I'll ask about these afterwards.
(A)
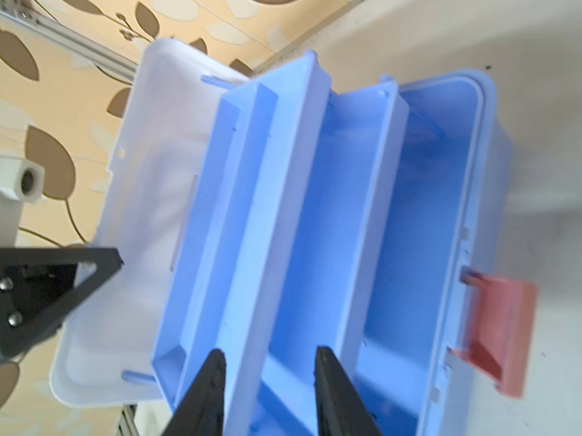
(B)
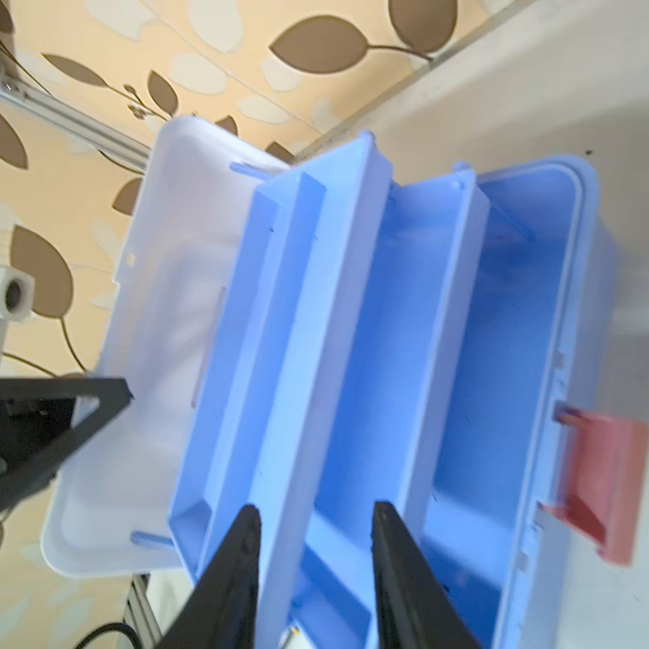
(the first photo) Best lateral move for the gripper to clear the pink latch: left.
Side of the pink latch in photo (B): right.
